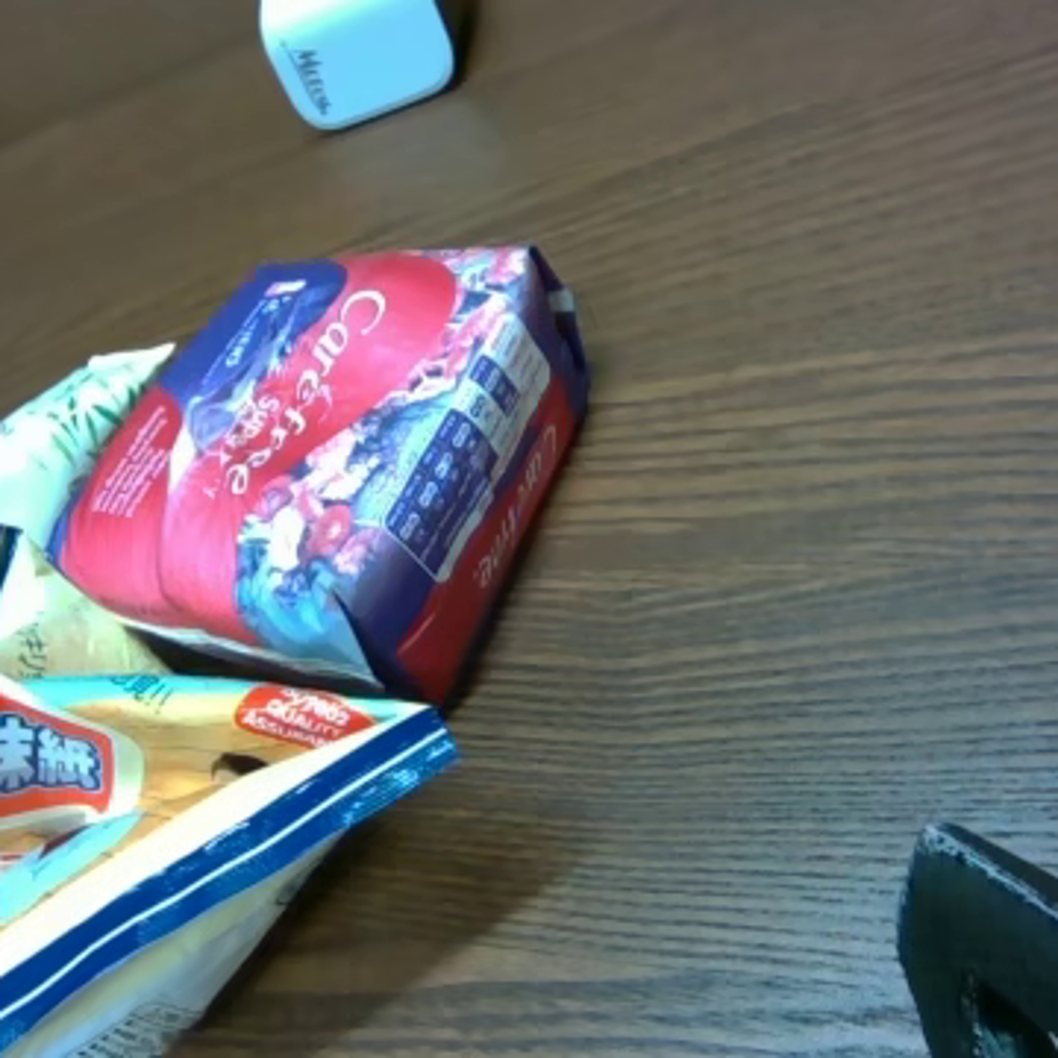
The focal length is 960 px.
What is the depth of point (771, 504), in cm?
24.6
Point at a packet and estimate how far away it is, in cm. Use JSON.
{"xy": [298, 518], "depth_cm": 23.3}
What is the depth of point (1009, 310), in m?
0.247
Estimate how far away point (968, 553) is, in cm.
21.5
